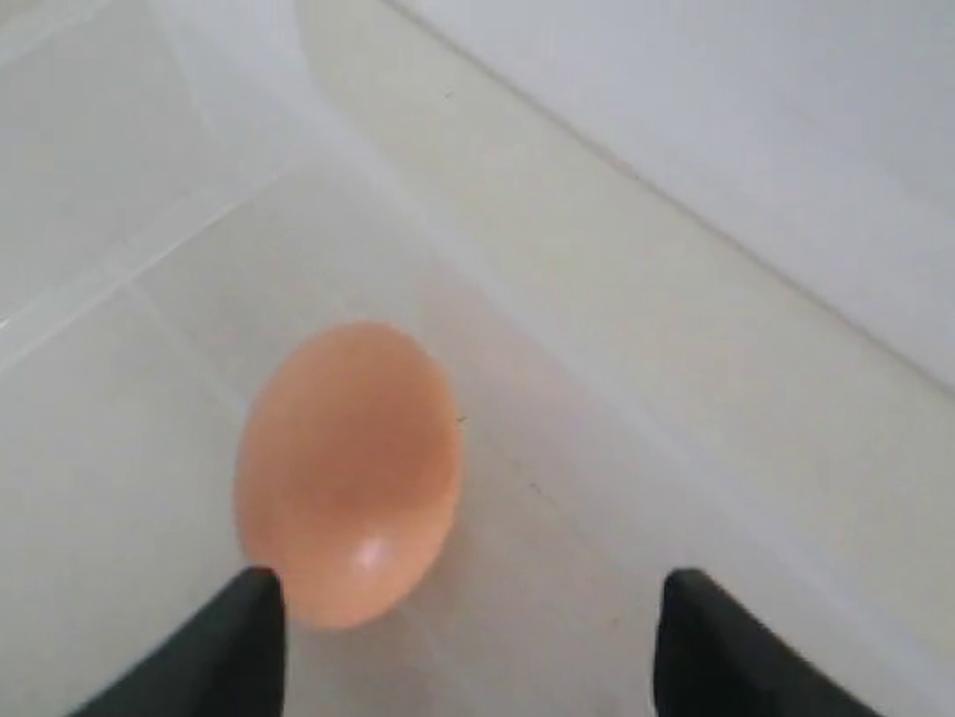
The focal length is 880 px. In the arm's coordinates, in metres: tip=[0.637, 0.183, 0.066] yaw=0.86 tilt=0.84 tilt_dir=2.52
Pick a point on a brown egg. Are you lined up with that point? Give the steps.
Brown egg: at (350, 459)
Going straight down, the gripper lands at: (503, 705)
Error right in the picture: about -0.024 m
Error up in the picture: about 0.036 m
Picture right, in the arm's axes = (cos(yaw), sin(yaw)) = (cos(0.86), sin(0.86)) = (0.652, 0.758)
Picture up, in the arm's axes = (-sin(yaw), cos(yaw)) = (-0.758, 0.652)
Move = error right * picture right + error up * picture up = -0.024 * (0.652, 0.758) + 0.036 * (-0.758, 0.652) = (-0.043, 0.005) m
Goal = tip + move = (0.637, 0.183) + (-0.043, 0.005) = (0.594, 0.188) m
Distance to move = sqrt((-0.043)^2 + 0.005^2) = 0.043 m
Lined up (within 0.02 m)? 0.043 >= 0.02, so no
